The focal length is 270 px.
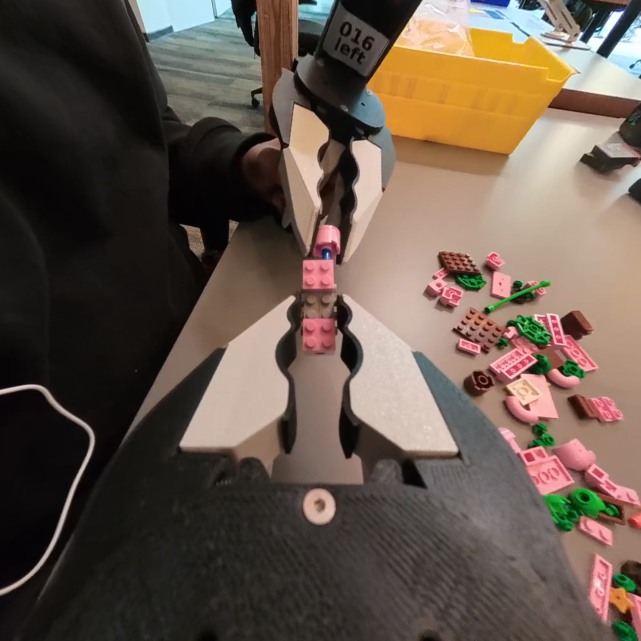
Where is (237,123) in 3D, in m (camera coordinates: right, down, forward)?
(-0.642, -1.527, 2.083)

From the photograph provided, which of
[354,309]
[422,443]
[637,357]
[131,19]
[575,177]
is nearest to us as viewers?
[422,443]

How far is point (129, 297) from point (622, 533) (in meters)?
0.342

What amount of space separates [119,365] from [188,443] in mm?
154

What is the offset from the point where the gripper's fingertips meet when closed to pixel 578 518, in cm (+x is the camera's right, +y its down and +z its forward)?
(14.8, 12.8, 0.1)

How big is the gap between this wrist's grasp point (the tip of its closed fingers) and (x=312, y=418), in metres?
0.084

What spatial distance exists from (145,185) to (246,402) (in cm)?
21.7

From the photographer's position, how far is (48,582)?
0.125m

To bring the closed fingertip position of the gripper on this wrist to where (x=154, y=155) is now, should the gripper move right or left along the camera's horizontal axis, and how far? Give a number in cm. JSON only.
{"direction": "left", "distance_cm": 13.4}

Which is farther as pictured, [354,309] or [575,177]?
[575,177]

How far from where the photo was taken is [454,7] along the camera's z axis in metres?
0.429

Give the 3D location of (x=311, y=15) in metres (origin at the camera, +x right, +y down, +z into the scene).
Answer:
(-0.092, -3.069, 2.709)

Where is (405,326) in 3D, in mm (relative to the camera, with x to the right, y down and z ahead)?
(71, 5, 225)

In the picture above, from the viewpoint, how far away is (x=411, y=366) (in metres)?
0.087

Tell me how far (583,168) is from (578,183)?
58 millimetres

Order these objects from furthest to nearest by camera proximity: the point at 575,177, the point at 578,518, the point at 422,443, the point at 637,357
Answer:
the point at 575,177 → the point at 637,357 → the point at 578,518 → the point at 422,443

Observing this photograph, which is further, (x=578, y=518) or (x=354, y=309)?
(x=578, y=518)

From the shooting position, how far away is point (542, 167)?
412 millimetres

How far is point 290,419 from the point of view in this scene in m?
0.072

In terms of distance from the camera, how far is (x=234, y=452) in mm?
63

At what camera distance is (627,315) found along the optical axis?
0.823 feet

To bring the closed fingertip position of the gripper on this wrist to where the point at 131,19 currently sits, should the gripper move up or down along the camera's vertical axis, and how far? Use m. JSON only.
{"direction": "up", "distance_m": 0.209}

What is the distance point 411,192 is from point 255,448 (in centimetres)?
36.2

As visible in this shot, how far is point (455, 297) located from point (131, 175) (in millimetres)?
276

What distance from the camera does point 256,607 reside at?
39 millimetres

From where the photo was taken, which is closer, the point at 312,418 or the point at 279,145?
the point at 312,418

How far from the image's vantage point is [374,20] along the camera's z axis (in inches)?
6.65
